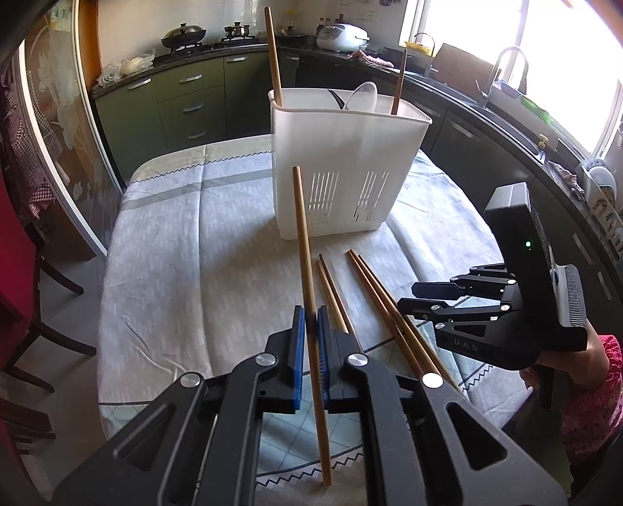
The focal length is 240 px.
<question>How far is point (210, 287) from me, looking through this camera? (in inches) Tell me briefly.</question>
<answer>Roughly 9.2 inches from the viewpoint.</answer>
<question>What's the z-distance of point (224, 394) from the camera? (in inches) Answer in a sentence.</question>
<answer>It's about 2.4 inches away.</answer>
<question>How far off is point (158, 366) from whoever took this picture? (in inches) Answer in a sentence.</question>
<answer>I'd estimate 7.0 inches.</answer>
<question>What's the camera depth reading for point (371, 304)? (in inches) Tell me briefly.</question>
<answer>About 9.5 inches from the camera.</answer>
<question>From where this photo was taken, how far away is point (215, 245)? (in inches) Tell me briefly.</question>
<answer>Roughly 10.5 inches from the viewpoint.</answer>
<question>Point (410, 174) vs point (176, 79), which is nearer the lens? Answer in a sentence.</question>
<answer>It's point (410, 174).</answer>
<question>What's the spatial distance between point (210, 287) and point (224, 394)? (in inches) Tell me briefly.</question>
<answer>Estimated: 7.5 inches.</answer>
